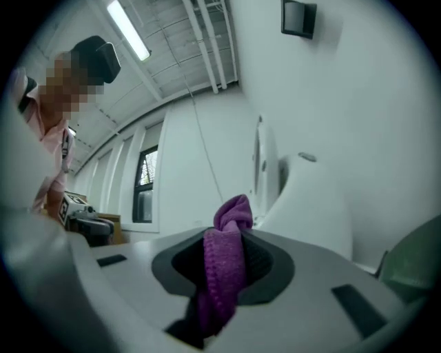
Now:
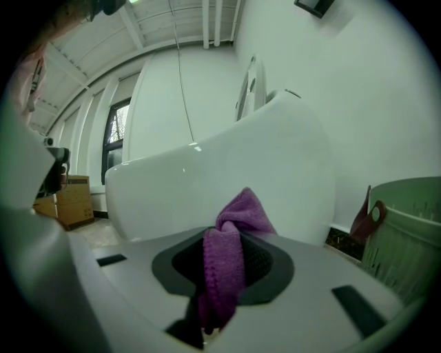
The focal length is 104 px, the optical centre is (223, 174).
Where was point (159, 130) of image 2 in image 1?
[185, 176]
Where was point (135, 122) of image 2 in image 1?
[163, 168]
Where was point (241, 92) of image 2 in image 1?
[255, 145]
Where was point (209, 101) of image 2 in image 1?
[227, 145]
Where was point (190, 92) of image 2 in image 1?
[209, 138]
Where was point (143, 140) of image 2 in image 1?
[171, 186]
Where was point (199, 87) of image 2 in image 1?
[216, 132]
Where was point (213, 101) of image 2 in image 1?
[231, 144]
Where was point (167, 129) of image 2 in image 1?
[192, 175]
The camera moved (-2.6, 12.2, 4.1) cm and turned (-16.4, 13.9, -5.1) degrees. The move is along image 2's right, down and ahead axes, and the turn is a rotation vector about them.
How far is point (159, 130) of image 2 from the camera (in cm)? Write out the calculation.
Match in image 1: (185, 176)
Lens distortion: too large to triangulate
Depth ≈ 95.8 cm
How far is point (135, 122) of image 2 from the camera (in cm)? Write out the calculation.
Match in image 1: (163, 168)
Lens distortion: too large to triangulate
Depth ≈ 94.3 cm
